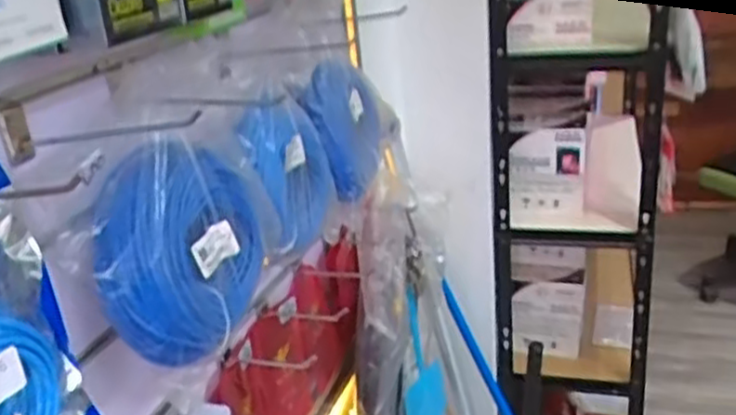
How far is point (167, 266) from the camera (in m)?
0.579
